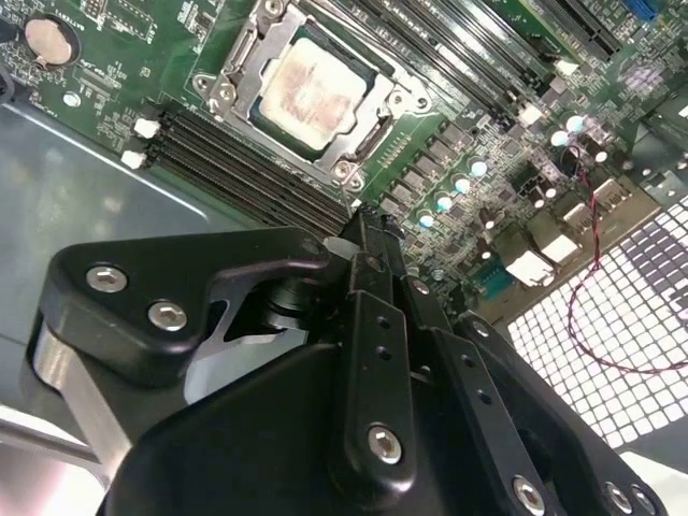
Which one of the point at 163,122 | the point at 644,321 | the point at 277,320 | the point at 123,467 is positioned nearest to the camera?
the point at 123,467

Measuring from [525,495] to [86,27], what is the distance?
243 millimetres

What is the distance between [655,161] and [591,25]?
0.259 ft

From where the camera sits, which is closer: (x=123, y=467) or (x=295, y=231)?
(x=123, y=467)

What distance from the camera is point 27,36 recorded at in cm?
19.4

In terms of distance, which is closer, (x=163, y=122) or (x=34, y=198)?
(x=34, y=198)

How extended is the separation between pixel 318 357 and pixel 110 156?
0.678 ft

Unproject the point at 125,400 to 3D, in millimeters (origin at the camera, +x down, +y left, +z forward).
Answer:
(22, 33, 65)

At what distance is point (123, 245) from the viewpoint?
78 millimetres

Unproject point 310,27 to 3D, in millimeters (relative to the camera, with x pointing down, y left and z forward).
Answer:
(-102, 14, 189)

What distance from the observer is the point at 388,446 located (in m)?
0.063

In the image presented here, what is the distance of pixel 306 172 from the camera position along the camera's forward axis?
235mm

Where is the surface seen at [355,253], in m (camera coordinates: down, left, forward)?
(-0.001, -0.004, 0.128)

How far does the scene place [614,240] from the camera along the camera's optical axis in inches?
8.47

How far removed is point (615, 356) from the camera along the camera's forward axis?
0.188 metres

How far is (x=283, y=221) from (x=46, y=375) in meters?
0.189

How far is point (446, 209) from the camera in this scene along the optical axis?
0.779ft

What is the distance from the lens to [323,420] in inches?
2.75

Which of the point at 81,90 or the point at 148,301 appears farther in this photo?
the point at 81,90

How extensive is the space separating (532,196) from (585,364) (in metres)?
0.092

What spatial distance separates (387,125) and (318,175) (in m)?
0.047

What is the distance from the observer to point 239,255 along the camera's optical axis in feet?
0.303

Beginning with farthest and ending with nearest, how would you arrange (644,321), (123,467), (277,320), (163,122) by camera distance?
(163,122)
(644,321)
(277,320)
(123,467)
